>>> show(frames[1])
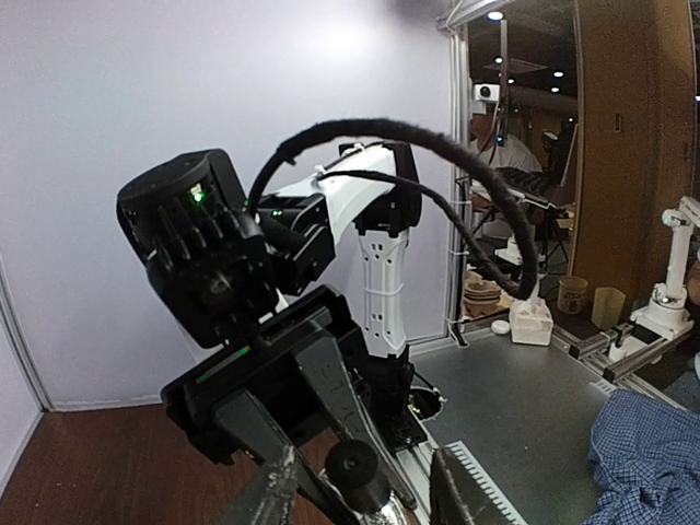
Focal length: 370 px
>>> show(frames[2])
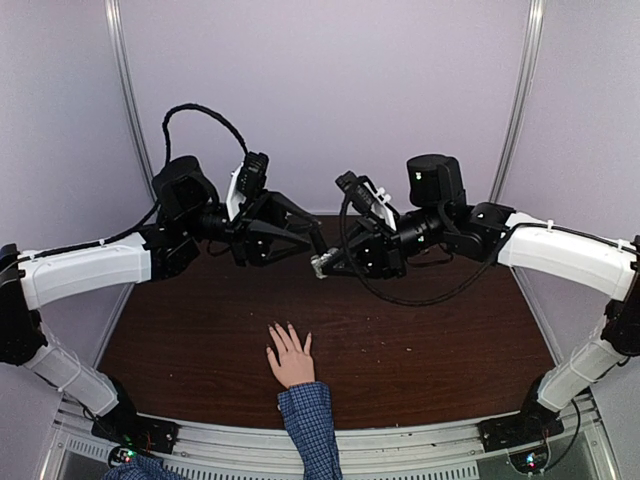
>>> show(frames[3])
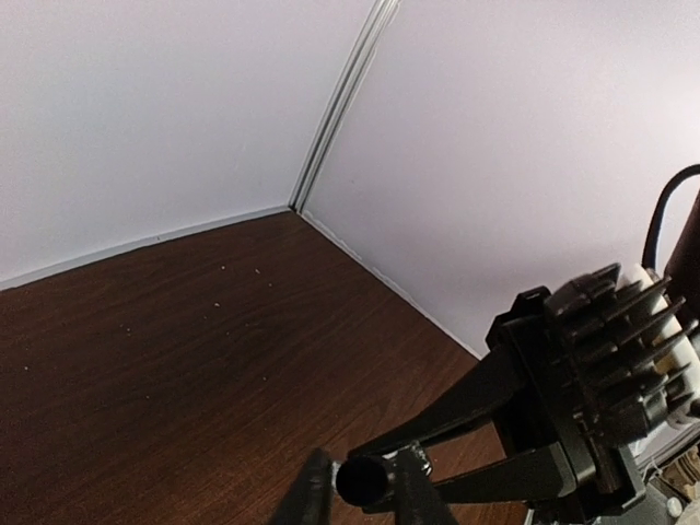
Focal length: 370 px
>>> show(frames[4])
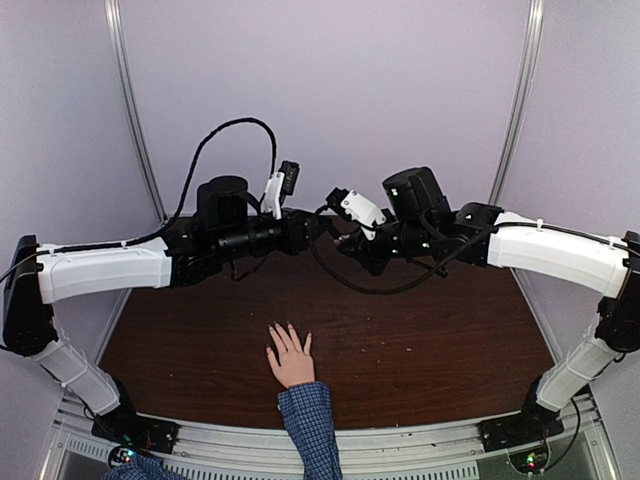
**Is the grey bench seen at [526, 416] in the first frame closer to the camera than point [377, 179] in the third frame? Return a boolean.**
true

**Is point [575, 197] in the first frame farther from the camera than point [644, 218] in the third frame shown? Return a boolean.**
true

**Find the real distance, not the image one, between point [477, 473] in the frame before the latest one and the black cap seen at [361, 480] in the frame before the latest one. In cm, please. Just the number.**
5.0

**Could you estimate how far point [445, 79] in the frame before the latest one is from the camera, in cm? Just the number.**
61.0

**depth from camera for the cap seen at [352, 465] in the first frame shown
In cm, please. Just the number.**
8.6

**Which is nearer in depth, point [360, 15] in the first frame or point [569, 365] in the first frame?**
point [360, 15] in the first frame

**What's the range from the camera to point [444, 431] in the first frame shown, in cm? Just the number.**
57.7

